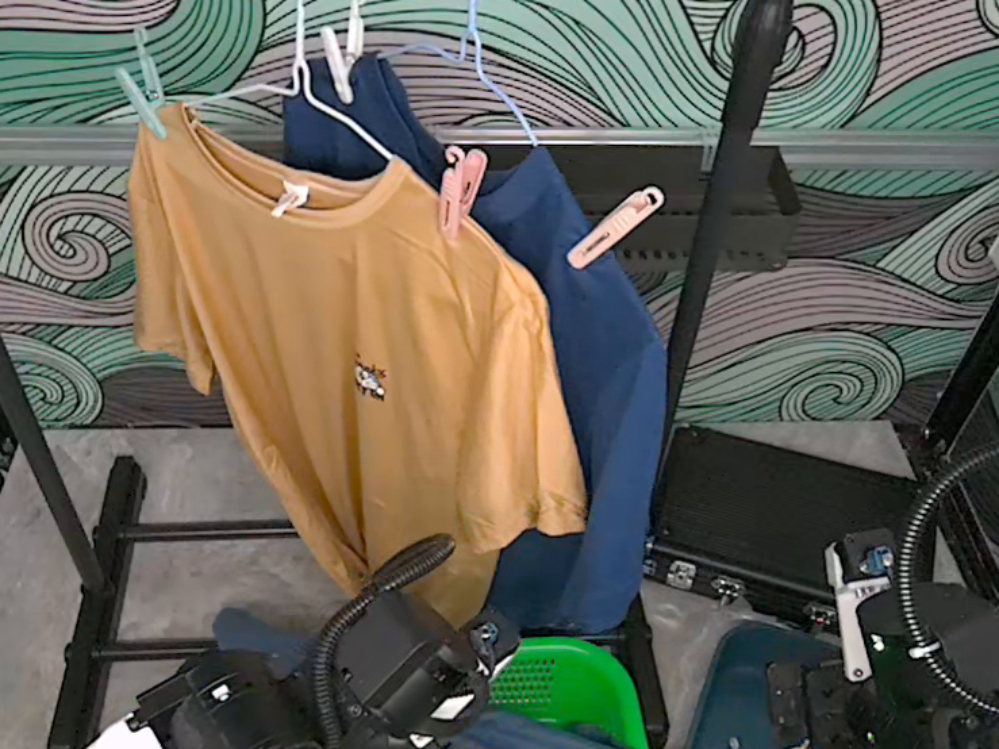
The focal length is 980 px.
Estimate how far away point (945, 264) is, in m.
1.099
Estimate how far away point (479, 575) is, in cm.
87.4
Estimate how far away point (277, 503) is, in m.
0.944
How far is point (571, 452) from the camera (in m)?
0.703
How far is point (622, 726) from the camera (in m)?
0.880
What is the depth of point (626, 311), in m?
0.600
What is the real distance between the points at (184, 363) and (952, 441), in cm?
96.0
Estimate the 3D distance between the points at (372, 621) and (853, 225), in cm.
81.2
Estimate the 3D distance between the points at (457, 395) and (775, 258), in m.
0.407
